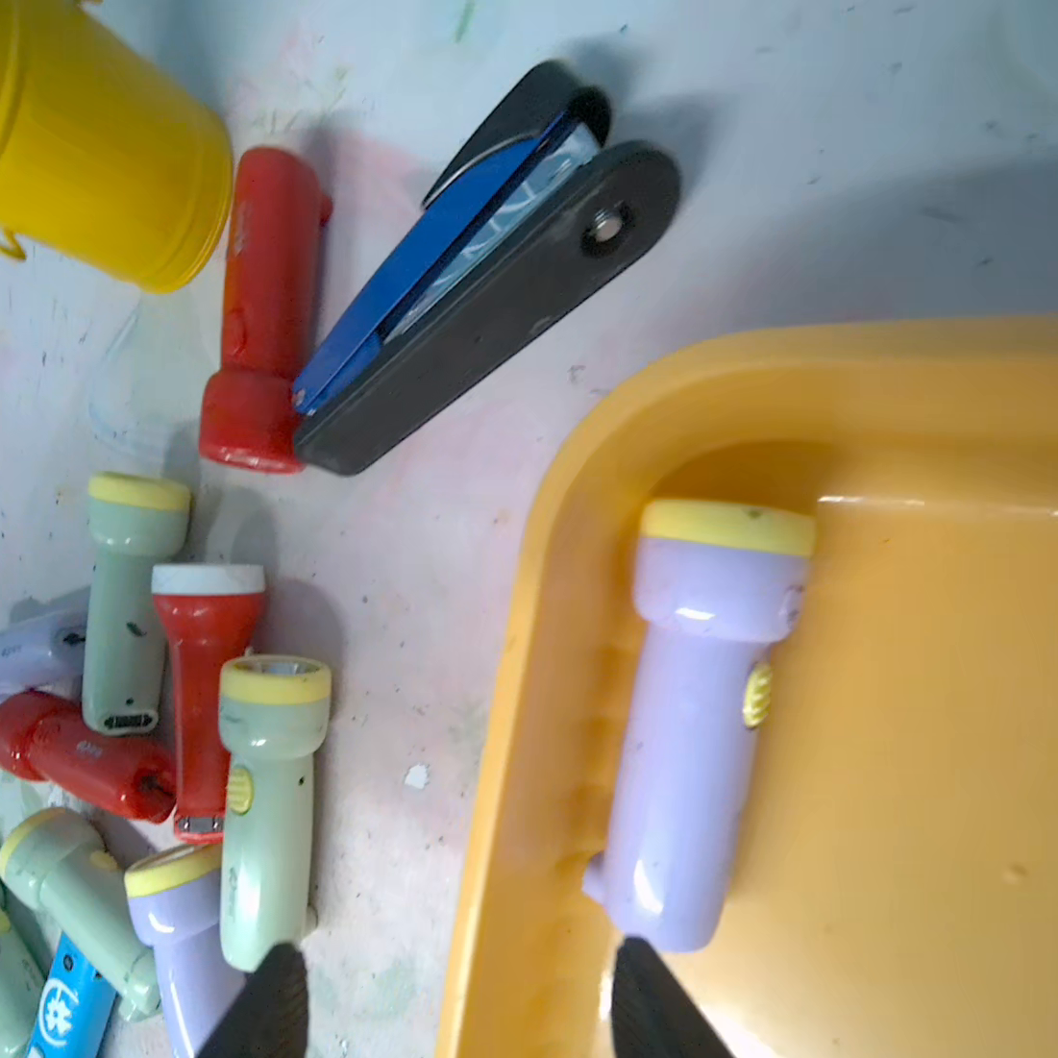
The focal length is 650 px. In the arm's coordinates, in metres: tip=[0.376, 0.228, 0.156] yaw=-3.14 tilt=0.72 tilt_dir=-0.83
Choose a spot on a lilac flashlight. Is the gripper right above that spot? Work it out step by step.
Lilac flashlight: pixel (698, 721)
Spot straight below the gripper: (633, 800)
Error right in the picture ≈ 0.017 m
Error up in the picture ≈ 0.023 m
Picture right, in the arm's axes = (cos(yaw), sin(yaw)) = (cos(-3.14), sin(-3.14)) = (-1.000, -0.002)
Picture up, in the arm's axes = (-sin(yaw), cos(yaw)) = (0.002, -1.000)
Move = error right · picture right + error up · picture up = 0.017 · (-1.000, -0.002) + 0.023 · (0.002, -1.000) = (-0.017, -0.023) m
New position = tip + move = (0.376, 0.228) + (-0.017, -0.023) = (0.359, 0.205) m
Length of the move = √((-0.017)² + (-0.023)²) = 0.029 m
Lined up (within 0.02 m)? 0.029 ≥ 0.02, so no
